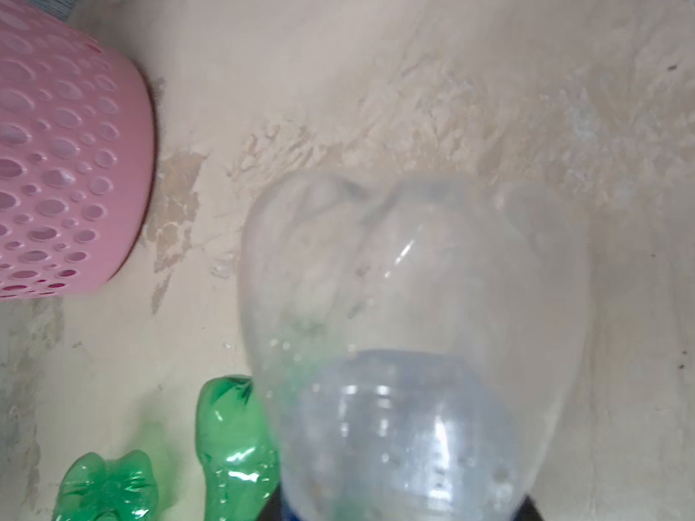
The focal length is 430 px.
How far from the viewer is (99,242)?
0.335m

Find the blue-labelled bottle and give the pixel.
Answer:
(406, 305)

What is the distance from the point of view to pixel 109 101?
32.4cm

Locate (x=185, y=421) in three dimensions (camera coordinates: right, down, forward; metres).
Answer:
(-0.107, 0.101, 0.305)

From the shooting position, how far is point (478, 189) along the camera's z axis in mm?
185

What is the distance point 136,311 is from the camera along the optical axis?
35.5 cm

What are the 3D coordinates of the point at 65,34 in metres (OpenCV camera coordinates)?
(-0.191, -0.146, 0.316)

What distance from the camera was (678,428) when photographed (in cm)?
13.5

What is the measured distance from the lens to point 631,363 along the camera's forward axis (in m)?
0.145

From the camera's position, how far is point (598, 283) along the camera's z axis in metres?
0.153

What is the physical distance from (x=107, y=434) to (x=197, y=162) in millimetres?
218

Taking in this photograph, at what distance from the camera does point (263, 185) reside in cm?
27.3

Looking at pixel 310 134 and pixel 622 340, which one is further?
pixel 310 134

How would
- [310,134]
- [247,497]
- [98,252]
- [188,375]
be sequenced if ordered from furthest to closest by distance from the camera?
[98,252] > [188,375] > [310,134] > [247,497]

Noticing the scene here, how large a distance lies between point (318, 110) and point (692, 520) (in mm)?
239

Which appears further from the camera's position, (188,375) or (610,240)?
(188,375)

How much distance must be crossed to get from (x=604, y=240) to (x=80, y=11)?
53.0 cm
